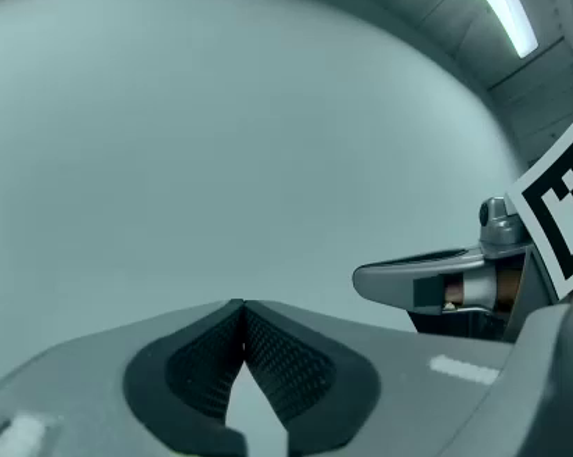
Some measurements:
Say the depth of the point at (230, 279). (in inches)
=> Roughly 12.2 inches.
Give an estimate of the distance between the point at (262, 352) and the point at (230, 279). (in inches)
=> About 9.1 inches.
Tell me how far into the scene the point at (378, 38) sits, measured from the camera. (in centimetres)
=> 62.8 centimetres or so.
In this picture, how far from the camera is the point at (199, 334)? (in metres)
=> Estimated at 0.073 metres.
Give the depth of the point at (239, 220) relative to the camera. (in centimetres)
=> It's about 32.9 centimetres away.
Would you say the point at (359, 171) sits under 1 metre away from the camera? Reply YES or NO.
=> YES
